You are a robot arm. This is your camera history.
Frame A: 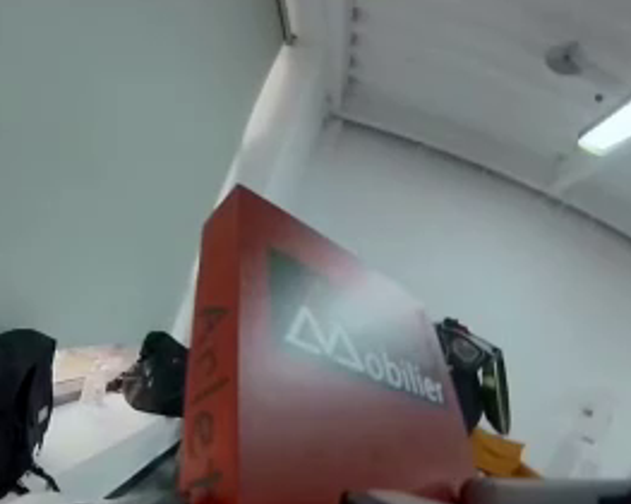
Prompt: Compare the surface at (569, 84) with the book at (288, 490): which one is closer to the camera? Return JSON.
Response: {"value": "book at (288, 490)"}

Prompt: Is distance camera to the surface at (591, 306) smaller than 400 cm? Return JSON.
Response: {"value": true}

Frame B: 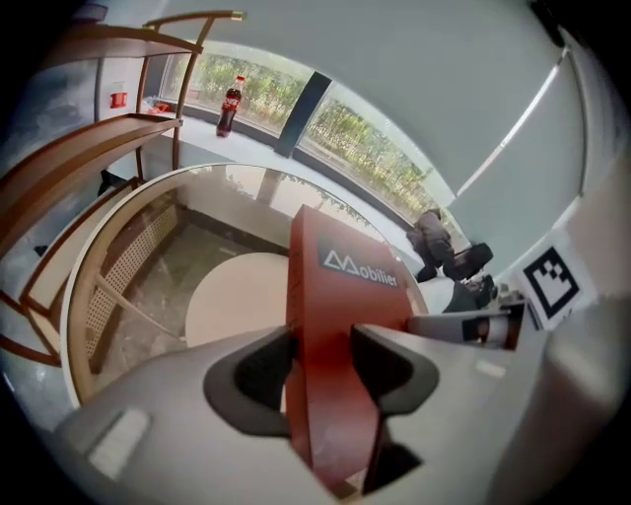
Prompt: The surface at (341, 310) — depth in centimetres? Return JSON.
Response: {"value_cm": 11.1}

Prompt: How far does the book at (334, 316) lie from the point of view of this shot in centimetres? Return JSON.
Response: {"value_cm": 10.7}

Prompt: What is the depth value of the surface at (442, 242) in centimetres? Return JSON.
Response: {"value_cm": 67.3}

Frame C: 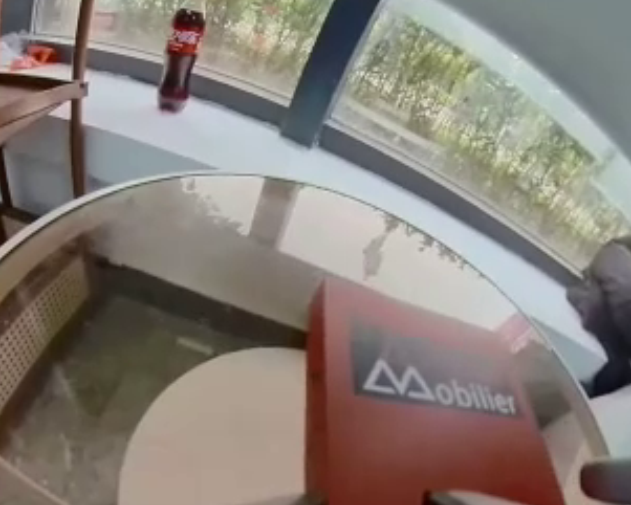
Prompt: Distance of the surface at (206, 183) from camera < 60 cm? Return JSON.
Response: {"value": true}

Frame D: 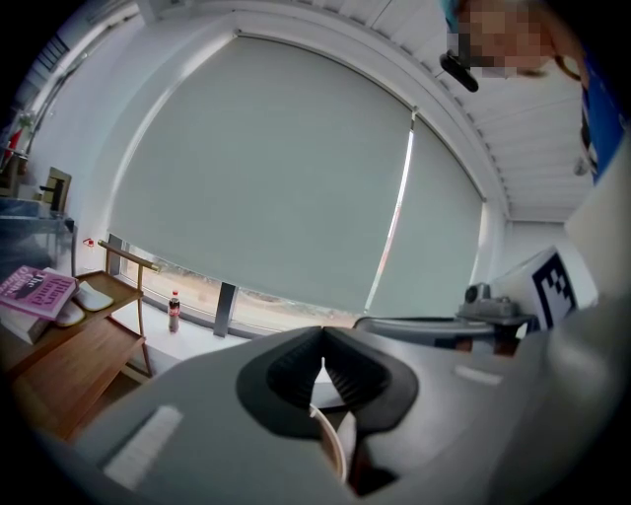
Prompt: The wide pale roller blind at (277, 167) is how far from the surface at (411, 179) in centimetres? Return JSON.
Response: {"value_cm": 94.5}

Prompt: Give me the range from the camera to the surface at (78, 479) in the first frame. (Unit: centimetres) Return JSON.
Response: {"value_cm": 82.8}

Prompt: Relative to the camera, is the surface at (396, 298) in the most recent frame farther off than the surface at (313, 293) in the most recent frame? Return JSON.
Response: {"value": true}

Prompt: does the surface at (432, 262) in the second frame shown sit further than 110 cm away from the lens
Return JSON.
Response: {"value": false}

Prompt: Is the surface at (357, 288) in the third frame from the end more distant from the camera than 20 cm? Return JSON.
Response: {"value": false}

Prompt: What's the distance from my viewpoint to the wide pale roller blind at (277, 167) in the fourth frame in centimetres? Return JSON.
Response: {"value_cm": 68.7}

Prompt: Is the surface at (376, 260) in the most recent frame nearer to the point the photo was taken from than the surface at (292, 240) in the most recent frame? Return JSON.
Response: {"value": false}

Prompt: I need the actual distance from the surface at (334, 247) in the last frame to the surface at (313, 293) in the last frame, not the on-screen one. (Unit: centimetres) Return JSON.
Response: {"value_cm": 27.7}

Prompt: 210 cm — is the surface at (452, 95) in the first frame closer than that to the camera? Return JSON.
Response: {"value": false}

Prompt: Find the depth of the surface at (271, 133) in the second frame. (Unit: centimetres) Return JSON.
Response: {"value_cm": 56.7}

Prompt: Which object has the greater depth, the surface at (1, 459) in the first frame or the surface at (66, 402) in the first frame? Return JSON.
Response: {"value": "surface at (66, 402) in the first frame"}

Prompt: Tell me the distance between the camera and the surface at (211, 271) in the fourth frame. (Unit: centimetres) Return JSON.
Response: {"value_cm": 64.0}

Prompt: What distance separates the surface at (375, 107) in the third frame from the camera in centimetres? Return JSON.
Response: {"value_cm": 76.1}

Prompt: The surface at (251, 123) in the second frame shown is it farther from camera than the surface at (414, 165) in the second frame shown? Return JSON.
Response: {"value": false}

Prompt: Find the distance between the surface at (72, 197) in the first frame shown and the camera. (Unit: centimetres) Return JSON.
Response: {"value_cm": 87.3}

